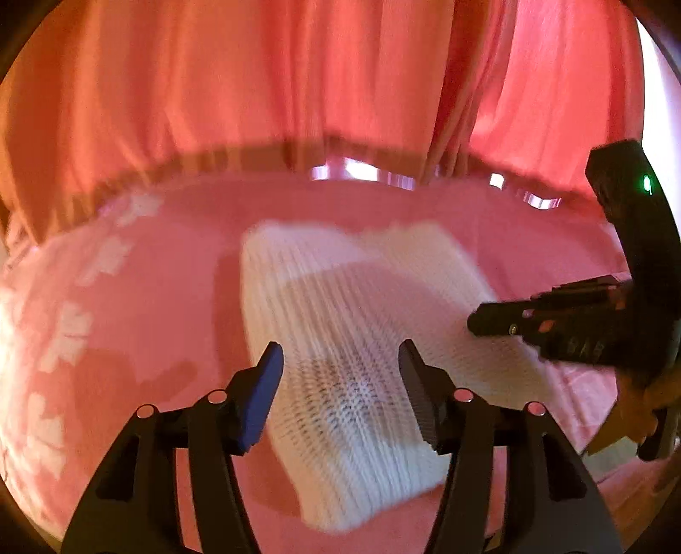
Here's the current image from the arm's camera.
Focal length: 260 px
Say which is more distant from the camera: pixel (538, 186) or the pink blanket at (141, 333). That's pixel (538, 186).
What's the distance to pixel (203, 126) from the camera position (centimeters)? Around 35.4 centimetres.
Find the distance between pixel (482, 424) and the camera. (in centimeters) The depth is 6.0 centimetres.
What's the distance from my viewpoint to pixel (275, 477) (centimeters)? I'd say 15.3 centimetres.
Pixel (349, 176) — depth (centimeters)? I'd estimate 49.7 centimetres.
